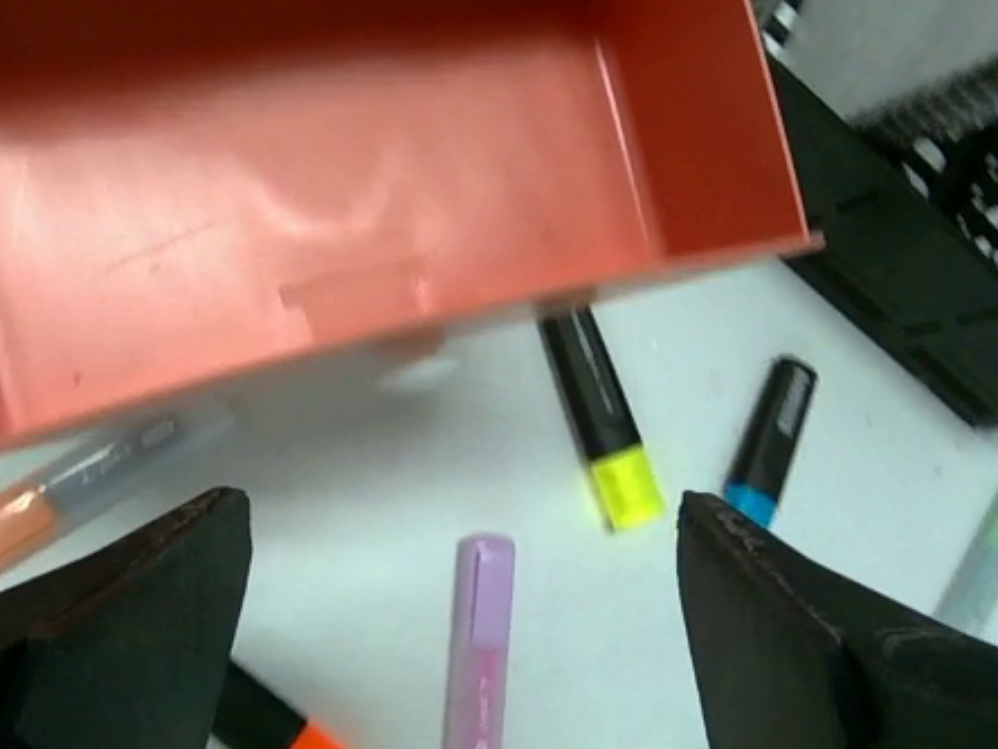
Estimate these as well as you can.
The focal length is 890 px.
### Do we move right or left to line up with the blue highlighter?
right

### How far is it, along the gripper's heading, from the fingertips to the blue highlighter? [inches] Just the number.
7.0

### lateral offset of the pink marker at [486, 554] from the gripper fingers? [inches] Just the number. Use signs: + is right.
0.1

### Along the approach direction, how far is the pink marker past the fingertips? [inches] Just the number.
4.2

